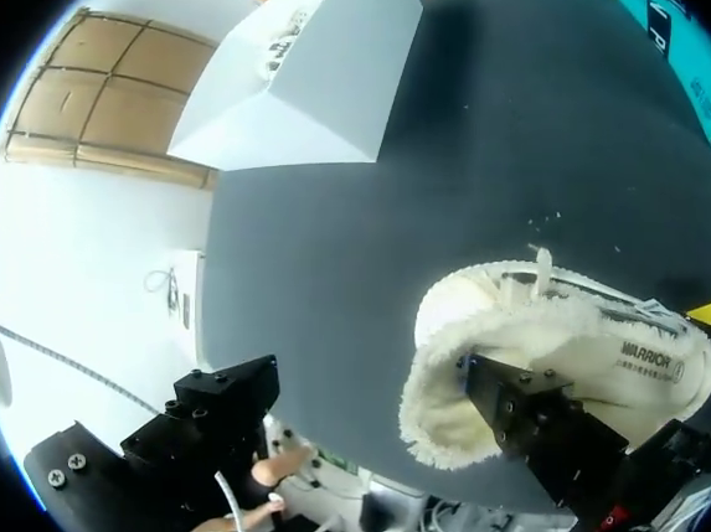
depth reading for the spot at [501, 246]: 18.1 cm.
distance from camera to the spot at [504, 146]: 18.1 cm.
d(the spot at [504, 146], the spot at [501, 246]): 8.8 cm.
